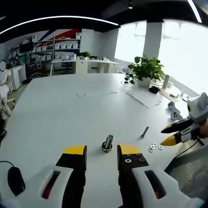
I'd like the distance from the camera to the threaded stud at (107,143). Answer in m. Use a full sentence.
The z-distance from the camera to the threaded stud at (107,143) is 0.257 m.
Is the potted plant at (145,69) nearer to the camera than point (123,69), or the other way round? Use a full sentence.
Comparing point (123,69) with the potted plant at (145,69), the nearer to the camera is the potted plant at (145,69).
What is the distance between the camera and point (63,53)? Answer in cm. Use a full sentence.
Measured from the camera, point (63,53) is 413.7 cm away.
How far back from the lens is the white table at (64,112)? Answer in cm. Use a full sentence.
Seen from the camera, the white table at (64,112) lies at a depth of 41.6 cm.
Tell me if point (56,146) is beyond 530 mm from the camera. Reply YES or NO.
NO.
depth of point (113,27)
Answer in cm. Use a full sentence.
Along the camera's viewing axis, point (113,27) is 363.8 cm out.
